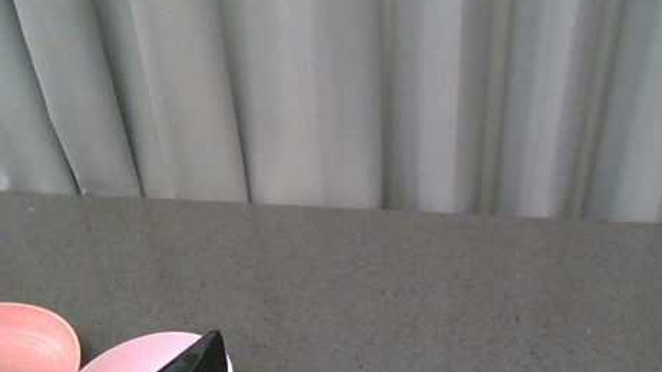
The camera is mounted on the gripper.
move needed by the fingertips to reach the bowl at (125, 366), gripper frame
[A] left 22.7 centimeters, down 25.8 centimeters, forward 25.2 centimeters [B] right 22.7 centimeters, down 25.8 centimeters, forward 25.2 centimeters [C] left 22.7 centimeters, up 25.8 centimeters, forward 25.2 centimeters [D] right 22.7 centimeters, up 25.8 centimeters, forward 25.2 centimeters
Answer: A
